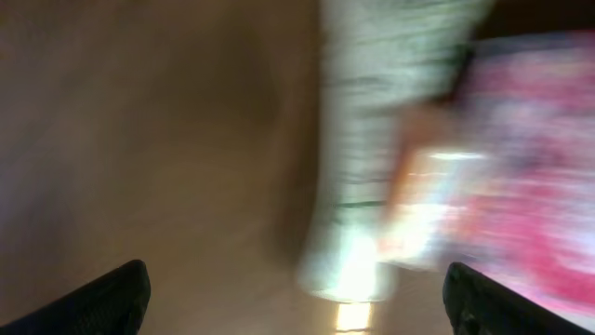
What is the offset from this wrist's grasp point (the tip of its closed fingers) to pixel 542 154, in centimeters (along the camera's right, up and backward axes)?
(11.2, 4.0, -4.1)

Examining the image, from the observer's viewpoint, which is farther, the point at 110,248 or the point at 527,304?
the point at 110,248

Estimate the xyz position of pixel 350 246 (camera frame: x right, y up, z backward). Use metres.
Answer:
(0.040, -0.057, -0.216)

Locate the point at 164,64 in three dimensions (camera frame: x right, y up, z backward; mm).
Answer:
(-99, 77, -227)

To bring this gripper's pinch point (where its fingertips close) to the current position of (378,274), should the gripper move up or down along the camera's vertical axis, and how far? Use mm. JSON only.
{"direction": "down", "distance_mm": 42}

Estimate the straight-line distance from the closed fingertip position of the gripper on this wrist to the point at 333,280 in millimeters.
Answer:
140

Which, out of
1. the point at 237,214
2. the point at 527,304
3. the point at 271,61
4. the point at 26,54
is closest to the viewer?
the point at 527,304

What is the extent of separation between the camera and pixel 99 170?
0.253m

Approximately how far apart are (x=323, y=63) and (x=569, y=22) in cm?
14.0

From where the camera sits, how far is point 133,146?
0.797 feet

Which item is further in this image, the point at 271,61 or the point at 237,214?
the point at 237,214

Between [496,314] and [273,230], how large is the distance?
170 millimetres

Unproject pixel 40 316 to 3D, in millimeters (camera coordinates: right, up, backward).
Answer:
(-52, -31, -61)

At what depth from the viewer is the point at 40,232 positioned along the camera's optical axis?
27.7 cm

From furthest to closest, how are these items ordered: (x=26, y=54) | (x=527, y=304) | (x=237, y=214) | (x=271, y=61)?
(x=26, y=54) → (x=237, y=214) → (x=271, y=61) → (x=527, y=304)

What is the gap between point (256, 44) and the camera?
0.210 meters

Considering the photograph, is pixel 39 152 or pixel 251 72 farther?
pixel 39 152

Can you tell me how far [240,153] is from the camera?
0.735 ft

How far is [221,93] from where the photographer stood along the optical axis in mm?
221

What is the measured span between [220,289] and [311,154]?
134 millimetres

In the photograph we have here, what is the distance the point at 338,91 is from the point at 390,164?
0.195ft

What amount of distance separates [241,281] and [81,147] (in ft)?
0.578

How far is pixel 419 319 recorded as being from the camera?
0.213 m

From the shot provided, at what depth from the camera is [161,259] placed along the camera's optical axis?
25.2cm

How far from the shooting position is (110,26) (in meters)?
0.232

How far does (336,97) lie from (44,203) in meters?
0.276

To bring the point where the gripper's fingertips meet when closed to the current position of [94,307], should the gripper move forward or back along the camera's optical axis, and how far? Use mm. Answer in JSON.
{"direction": "back", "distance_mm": 24}
